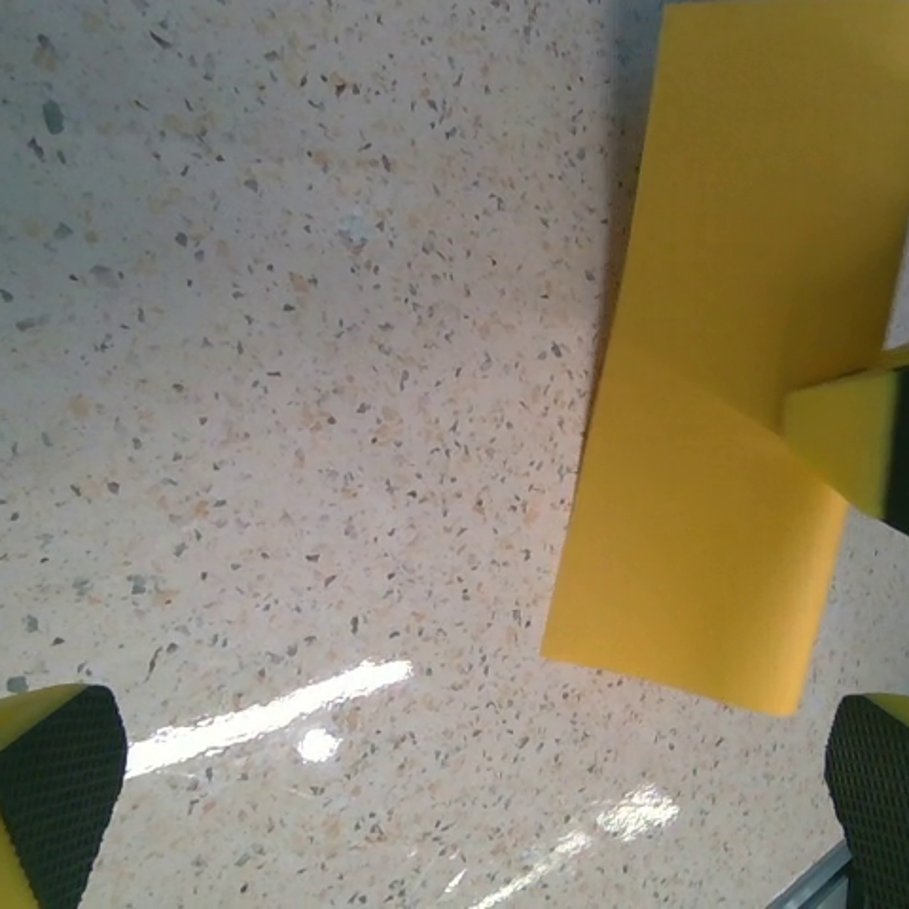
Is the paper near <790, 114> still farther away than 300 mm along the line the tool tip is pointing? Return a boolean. false
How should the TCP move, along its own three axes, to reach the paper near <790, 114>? The hand-frame displacement from the fingertips to the paper near <790, 114> is 8.4 cm to the right, 6.5 cm up and 15.2 cm forward.
